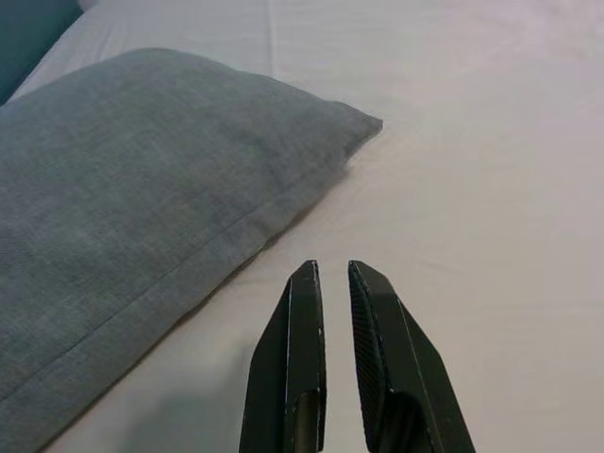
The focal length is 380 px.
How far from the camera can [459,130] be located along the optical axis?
0.291 m

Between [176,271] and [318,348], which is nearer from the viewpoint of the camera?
[318,348]

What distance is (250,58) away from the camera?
1.551ft

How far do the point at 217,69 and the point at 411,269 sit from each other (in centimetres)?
18.7

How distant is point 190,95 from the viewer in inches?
9.38

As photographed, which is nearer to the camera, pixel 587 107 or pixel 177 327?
pixel 177 327

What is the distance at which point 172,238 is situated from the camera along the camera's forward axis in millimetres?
197

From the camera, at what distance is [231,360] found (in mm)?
195

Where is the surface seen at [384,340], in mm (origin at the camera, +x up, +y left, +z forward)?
(-24, -16, 74)

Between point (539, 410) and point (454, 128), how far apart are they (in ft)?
0.665

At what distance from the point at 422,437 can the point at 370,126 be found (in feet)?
0.777

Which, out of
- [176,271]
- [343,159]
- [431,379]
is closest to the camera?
[431,379]

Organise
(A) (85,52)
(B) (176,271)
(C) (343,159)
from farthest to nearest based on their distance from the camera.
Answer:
(A) (85,52)
(C) (343,159)
(B) (176,271)

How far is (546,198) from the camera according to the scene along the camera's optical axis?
233 mm

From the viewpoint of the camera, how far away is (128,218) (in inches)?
7.53

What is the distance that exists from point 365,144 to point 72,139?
0.198m

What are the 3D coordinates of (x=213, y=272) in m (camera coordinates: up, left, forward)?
(-0.029, 0.049, 0.209)

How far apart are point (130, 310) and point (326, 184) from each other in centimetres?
14.0

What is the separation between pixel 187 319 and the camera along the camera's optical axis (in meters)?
0.215

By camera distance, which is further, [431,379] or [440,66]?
[440,66]

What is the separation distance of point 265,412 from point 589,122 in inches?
12.40

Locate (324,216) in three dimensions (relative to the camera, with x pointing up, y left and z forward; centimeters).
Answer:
(0.2, -1.5, 25.0)

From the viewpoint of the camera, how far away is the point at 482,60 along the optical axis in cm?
35.7
